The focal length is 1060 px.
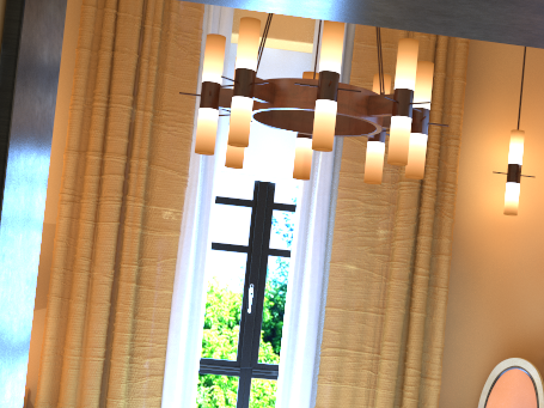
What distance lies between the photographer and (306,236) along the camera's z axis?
6.61 m

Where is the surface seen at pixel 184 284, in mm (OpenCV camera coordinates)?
(-526, 487, 6448)

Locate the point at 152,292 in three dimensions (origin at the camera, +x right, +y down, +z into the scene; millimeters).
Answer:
(-719, 537, 6446)

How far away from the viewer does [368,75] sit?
6.66 meters

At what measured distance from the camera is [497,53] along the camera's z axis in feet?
22.6

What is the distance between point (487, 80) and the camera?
686cm

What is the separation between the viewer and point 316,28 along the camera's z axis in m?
6.74

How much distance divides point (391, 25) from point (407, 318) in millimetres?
3737

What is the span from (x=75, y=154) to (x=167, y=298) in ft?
3.33

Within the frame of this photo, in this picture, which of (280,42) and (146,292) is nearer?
(146,292)

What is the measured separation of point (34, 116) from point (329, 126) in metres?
1.84

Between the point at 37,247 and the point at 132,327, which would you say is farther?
the point at 132,327

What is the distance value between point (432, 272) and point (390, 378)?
0.72 metres

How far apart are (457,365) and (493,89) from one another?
1802 millimetres

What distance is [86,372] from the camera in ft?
20.7

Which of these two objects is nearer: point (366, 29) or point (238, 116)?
point (238, 116)

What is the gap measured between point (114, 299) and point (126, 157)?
0.86 m

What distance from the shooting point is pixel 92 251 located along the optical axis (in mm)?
6421

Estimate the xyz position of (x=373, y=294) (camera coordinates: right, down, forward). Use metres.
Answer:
(0.63, 0.56, 6.54)

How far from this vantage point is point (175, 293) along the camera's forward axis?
6443 millimetres

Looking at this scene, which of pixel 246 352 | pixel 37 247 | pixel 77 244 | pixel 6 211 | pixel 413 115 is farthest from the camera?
pixel 246 352

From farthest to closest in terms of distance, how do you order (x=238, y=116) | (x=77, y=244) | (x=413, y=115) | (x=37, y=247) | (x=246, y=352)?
1. (x=246, y=352)
2. (x=77, y=244)
3. (x=413, y=115)
4. (x=238, y=116)
5. (x=37, y=247)

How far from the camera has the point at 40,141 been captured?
2.79 metres
